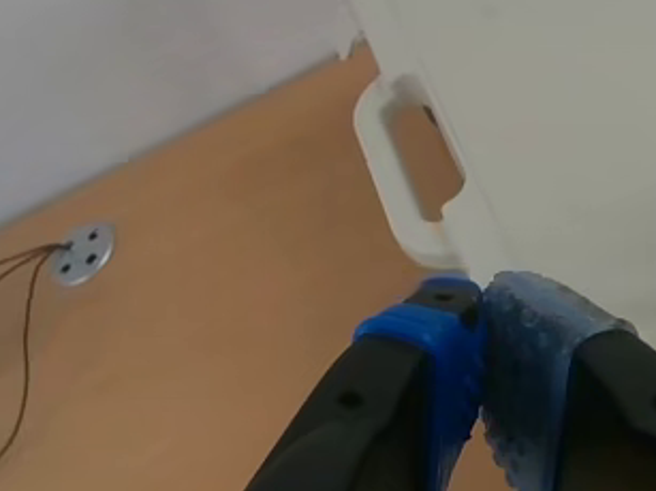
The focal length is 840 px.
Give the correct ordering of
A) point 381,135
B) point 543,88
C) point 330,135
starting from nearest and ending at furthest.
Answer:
point 543,88 → point 381,135 → point 330,135

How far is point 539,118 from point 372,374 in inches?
13.51

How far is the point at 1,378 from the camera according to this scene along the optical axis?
794 millimetres

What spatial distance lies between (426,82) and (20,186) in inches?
22.94

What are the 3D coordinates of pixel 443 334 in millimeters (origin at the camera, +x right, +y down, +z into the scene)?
(15, 11, 105)

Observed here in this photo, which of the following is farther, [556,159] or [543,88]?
[543,88]

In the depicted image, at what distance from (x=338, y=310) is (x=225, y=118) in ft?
0.988

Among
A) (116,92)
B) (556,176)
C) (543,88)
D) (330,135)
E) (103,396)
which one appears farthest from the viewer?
(116,92)

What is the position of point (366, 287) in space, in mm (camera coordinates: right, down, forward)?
(32, 34, 674)

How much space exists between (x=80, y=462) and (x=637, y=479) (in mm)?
674

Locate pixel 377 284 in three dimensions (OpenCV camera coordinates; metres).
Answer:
(0.040, 0.032, 0.672)

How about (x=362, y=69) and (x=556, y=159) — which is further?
(x=362, y=69)

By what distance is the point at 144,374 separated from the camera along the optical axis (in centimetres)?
72.1

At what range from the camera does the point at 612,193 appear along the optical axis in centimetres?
37.2

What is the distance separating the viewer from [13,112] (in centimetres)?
84.6

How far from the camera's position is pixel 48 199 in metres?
0.927

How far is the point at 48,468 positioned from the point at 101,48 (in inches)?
15.20

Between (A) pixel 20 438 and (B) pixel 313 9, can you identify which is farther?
(B) pixel 313 9

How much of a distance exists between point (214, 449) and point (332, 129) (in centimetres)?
32.2

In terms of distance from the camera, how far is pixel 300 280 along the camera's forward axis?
2.328 ft

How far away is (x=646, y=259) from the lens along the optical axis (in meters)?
0.345

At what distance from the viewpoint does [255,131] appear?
0.850 metres

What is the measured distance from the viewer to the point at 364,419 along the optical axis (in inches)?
3.46
